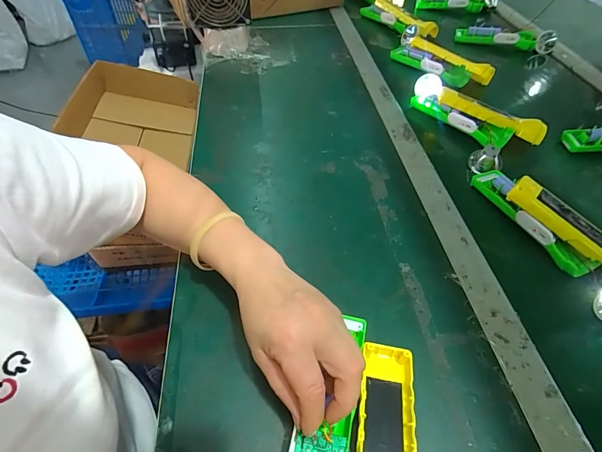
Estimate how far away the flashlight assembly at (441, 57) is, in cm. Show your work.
Edge pixels: (400, 39), (488, 84)
Real size ≈ 19.1 cm
Size in pixels = √((488 - 400)² + (84 - 39)²) = 99 px
Focal length ≈ 340 px
Depth = focal length · real size / size in pixels = 340 · 19.1 / 99 = 65.6 cm
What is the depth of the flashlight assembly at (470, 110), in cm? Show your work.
Edge pixels: (413, 87), (541, 143)
Real size ≈ 21.9 cm
Size in pixels = √((541 - 413)² + (143 - 87)²) = 140 px
Depth = focal length · real size / size in pixels = 340 · 21.9 / 140 = 53.2 cm
